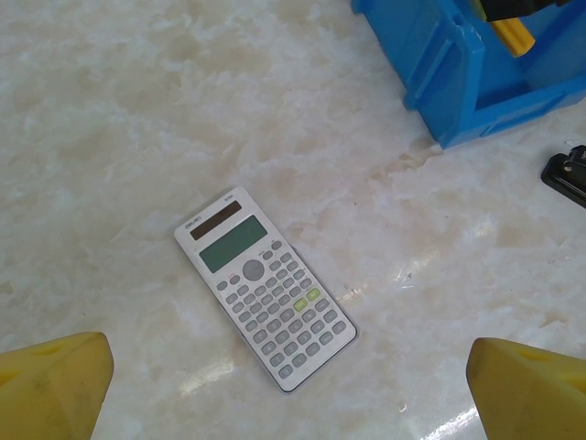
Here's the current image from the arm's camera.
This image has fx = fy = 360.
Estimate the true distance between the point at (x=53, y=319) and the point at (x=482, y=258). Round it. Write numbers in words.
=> thirty-nine centimetres
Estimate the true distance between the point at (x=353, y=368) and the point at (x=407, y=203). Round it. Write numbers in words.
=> sixteen centimetres
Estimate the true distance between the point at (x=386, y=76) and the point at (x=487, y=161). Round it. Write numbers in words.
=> fourteen centimetres
